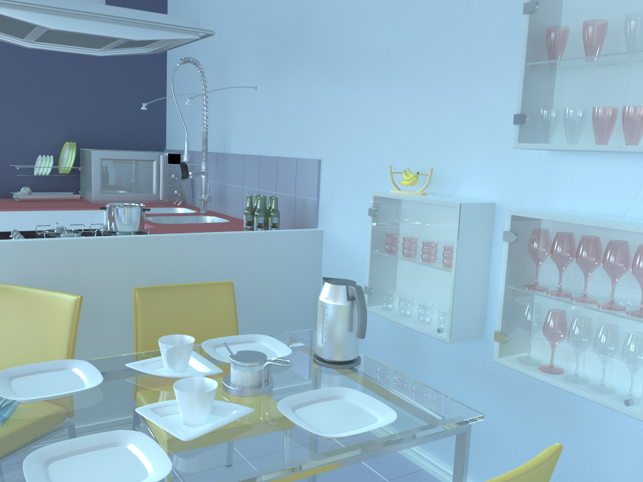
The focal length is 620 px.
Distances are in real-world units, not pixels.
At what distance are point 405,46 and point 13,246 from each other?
5.23 ft

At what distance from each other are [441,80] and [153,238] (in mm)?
1240

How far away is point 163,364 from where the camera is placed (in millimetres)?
1541

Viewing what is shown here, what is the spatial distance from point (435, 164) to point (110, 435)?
4.83ft

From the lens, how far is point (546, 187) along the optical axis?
5.99 feet

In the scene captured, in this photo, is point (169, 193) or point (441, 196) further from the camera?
point (169, 193)

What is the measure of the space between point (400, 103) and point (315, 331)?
37.7 inches

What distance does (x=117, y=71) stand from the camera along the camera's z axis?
4344 mm

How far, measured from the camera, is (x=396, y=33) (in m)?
2.36

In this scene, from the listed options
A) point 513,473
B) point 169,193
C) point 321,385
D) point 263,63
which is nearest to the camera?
point 513,473

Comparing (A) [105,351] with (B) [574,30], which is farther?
(A) [105,351]

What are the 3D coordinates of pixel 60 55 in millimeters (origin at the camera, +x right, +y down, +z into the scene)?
(-1759, -1250, 4130)

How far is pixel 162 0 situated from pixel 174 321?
3214mm

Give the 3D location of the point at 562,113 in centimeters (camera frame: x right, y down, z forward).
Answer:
(62, -33, 159)

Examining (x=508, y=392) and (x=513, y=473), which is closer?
(x=513, y=473)

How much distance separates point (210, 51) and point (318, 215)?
1604 mm

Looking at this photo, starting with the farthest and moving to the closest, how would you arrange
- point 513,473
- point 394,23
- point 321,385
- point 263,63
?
point 263,63, point 394,23, point 321,385, point 513,473

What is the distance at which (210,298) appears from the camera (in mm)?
2093

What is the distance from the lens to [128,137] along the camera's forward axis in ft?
14.6

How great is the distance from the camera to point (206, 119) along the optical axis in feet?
12.9

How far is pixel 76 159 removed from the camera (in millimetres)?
4279

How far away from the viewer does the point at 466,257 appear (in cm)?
195

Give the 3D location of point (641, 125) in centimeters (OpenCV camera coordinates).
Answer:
(73, -26, 142)
